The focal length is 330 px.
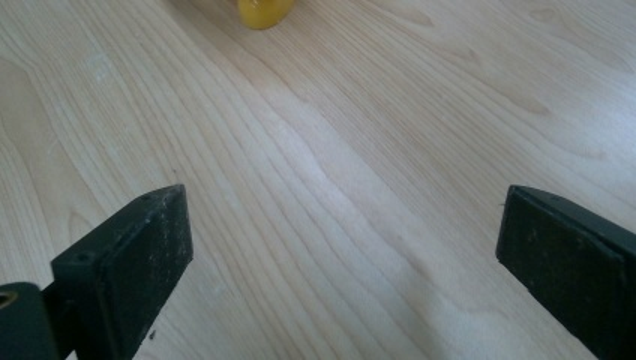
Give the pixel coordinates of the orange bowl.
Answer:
[263, 14]

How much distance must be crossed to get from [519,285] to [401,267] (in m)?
0.05

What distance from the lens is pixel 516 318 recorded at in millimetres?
131

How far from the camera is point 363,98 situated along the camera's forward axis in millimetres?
178

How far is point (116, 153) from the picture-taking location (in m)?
0.17

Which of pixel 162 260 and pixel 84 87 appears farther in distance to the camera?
pixel 84 87

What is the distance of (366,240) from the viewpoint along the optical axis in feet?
0.48

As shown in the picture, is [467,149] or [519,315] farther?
[467,149]

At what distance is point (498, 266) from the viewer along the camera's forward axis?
0.459 ft

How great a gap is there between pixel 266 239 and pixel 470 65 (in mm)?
148

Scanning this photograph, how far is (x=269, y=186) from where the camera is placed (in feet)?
0.52

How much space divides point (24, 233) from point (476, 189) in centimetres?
21.7

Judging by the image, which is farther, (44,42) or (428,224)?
(44,42)

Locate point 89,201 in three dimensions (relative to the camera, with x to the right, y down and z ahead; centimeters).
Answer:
(-11.3, 1.1, 16.0)

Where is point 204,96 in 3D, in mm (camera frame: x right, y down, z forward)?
(-63, -47, 183)

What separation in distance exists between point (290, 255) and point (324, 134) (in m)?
0.07

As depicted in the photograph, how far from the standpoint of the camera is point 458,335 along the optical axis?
0.426 ft

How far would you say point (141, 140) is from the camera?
0.17m
